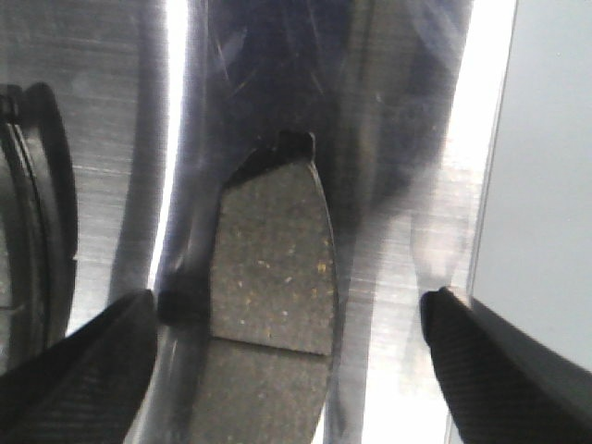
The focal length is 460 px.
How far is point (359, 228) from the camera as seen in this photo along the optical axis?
0.135m

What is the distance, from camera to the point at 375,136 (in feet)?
0.423

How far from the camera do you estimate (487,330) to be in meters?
0.087

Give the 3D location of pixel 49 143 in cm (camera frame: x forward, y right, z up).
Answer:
(12.8, -6.8, 1.8)

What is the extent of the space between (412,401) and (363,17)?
11.4 cm

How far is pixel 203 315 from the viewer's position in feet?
0.460

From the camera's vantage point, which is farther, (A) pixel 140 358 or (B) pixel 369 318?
(B) pixel 369 318

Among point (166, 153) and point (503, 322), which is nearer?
point (503, 322)

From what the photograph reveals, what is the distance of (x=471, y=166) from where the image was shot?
12.8 centimetres

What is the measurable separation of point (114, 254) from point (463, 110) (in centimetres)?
11.0

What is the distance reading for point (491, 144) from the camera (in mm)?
126

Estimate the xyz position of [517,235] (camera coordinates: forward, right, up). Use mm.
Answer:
(137, 67, -8)

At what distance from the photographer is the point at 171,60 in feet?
0.412

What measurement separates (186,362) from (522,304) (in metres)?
0.105

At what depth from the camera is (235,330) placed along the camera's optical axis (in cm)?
12.3

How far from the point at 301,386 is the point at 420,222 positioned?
57 mm

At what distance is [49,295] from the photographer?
0.412 feet

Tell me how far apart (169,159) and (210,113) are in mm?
20

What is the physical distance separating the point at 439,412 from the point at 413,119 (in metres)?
0.089

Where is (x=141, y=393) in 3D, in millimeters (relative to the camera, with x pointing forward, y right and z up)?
(106, -35, -43)
